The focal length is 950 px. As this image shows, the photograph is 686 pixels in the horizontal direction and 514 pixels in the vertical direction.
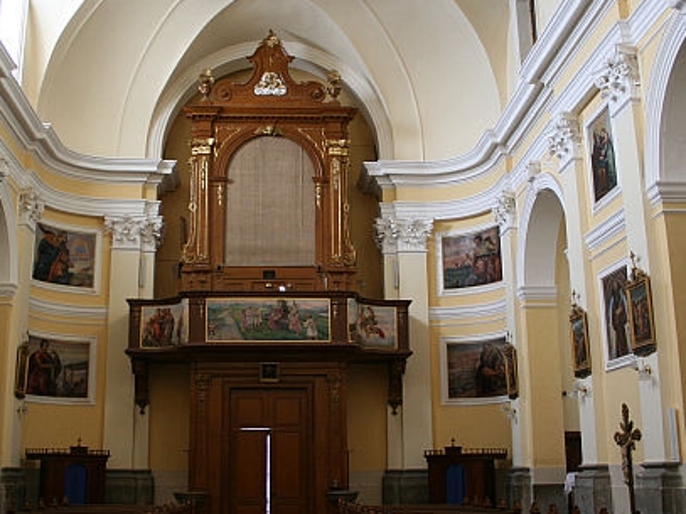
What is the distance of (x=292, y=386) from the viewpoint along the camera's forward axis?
17.5 metres

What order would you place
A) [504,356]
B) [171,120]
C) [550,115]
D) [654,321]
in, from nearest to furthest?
1. [654,321]
2. [550,115]
3. [504,356]
4. [171,120]

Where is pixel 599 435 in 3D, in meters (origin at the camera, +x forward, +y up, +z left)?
(12.44, -2.32, -3.32)

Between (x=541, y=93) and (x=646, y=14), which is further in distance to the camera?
(x=541, y=93)

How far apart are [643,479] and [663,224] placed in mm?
2840

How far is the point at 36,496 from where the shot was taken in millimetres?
16523

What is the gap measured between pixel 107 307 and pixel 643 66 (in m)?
11.2

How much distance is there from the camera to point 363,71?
20174mm

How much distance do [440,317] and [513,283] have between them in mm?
2046

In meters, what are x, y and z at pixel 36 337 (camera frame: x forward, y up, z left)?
(17.35, -1.50, 5.68)

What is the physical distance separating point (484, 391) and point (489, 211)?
3.50m

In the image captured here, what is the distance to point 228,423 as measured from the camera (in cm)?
1735

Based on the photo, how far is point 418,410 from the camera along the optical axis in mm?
18409

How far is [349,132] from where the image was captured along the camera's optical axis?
2142cm

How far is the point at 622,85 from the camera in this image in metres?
11.6

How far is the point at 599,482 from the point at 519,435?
4.71 metres

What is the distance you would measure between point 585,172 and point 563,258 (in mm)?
5791

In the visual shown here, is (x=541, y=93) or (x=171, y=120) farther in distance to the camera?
(x=171, y=120)

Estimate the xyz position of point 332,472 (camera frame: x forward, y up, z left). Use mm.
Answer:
(17129, -3898, 185)

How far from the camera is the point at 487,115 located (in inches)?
743

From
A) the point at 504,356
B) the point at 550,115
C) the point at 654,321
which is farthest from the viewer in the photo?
the point at 504,356

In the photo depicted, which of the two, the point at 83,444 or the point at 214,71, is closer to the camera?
the point at 83,444

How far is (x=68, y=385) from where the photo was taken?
17698 millimetres
